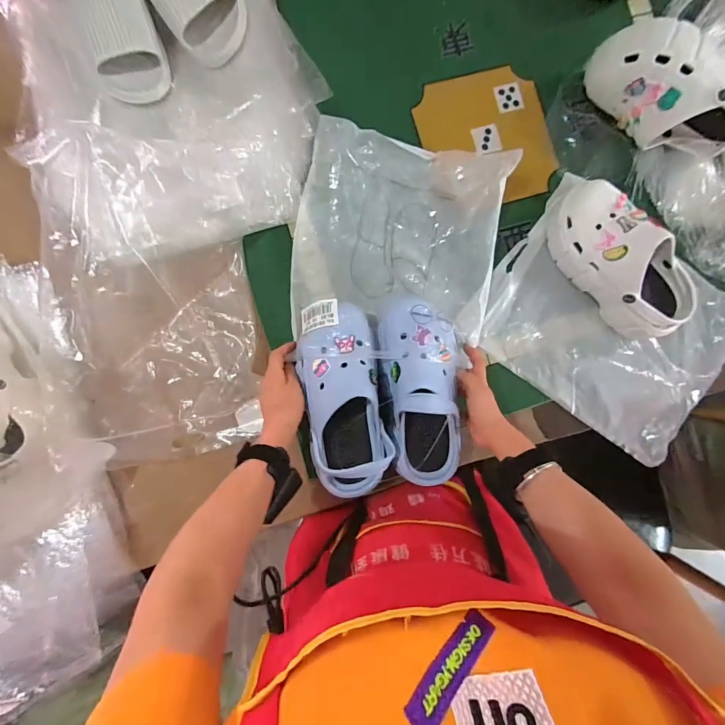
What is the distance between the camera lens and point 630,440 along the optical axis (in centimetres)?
62.4

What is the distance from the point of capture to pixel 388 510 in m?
0.535

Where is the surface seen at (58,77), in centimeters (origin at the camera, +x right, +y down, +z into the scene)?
(-41.7, -39.0, 51.0)

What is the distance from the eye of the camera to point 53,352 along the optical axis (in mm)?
512

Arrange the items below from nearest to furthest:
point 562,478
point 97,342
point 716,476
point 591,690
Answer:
point 591,690
point 562,478
point 97,342
point 716,476

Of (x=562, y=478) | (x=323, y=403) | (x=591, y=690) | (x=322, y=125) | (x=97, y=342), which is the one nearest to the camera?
(x=591, y=690)

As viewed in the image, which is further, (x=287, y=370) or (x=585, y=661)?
(x=287, y=370)

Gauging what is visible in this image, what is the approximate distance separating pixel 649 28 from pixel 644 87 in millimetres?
69

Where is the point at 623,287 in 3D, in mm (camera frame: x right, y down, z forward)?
(382, -110, 544)

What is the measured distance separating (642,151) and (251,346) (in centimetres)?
72.3

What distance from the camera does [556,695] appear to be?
0.161 m

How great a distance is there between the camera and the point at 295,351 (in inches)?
20.45

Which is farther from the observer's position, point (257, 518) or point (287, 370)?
point (287, 370)

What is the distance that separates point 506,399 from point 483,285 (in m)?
0.189

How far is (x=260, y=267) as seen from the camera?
574mm

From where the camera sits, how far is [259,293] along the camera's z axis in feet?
1.887

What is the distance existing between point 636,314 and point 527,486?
1.140 ft

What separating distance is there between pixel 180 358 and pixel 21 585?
364mm

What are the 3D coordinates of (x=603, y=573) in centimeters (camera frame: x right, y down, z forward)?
(19.6, 17.2, 30.2)

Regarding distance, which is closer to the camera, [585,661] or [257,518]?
[585,661]

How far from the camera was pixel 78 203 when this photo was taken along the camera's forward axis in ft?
1.541

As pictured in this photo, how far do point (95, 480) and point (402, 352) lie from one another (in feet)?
1.544

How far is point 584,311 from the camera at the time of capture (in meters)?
0.613
